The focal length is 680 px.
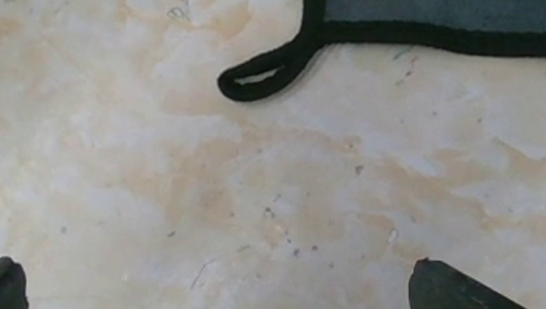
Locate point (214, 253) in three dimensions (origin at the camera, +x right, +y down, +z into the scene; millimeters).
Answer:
(-25, 42, 284)

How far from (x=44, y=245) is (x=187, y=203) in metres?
0.069

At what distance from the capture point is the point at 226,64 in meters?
0.301

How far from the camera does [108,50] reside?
311 millimetres

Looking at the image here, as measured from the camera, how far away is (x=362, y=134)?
0.286 m

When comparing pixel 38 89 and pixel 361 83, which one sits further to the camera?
pixel 38 89

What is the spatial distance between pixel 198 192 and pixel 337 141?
0.207 ft

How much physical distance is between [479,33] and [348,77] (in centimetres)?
5.6

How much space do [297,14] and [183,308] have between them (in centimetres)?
13.7

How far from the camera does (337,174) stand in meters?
0.283

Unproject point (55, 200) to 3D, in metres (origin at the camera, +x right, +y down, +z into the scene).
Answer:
(-0.099, 0.021, 0.300)

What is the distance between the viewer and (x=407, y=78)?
0.288m

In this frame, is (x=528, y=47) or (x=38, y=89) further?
(x=38, y=89)

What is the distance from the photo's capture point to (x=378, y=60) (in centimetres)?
29.1

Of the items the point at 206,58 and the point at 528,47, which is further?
the point at 206,58

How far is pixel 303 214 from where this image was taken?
0.282 metres

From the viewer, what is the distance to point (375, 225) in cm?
27.7

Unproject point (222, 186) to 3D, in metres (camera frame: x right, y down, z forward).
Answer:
(-0.022, 0.014, 0.290)

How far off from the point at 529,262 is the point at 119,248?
0.169m

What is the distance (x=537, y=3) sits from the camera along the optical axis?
11.04 inches

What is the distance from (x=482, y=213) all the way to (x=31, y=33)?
8.65 inches
